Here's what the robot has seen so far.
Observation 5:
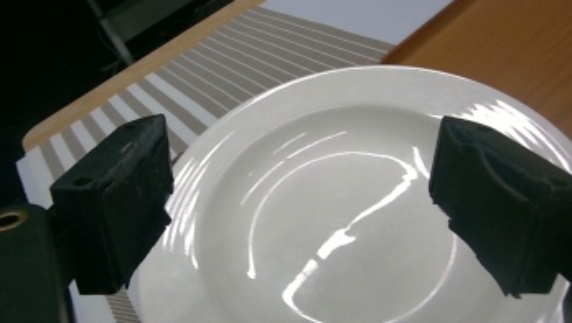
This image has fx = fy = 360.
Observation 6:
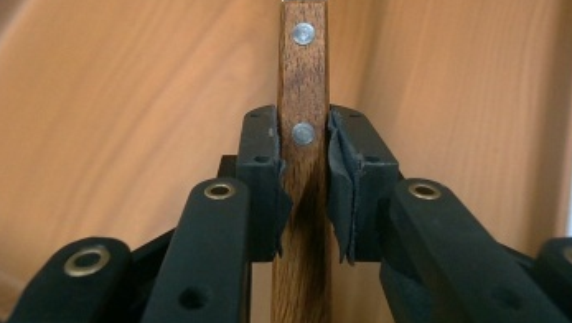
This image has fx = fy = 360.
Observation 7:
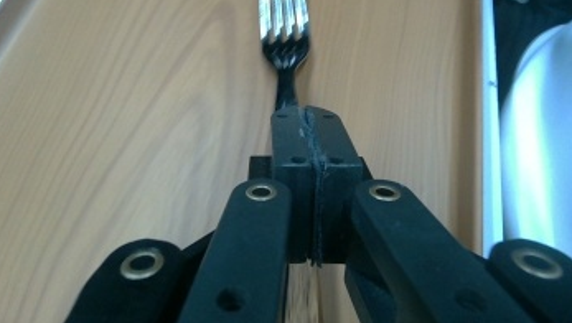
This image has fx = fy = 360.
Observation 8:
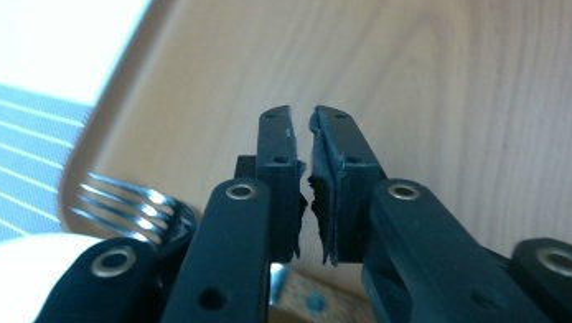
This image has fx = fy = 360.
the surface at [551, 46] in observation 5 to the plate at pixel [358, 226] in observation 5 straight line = 0.196 metres.
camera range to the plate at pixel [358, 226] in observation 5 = 0.194 metres.
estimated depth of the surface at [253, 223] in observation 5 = 0.212 metres.
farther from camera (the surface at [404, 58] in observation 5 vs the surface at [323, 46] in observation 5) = The surface at [323, 46] in observation 5.
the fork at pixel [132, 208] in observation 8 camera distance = 0.161 metres.
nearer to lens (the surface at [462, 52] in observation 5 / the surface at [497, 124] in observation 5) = The surface at [497, 124] in observation 5.
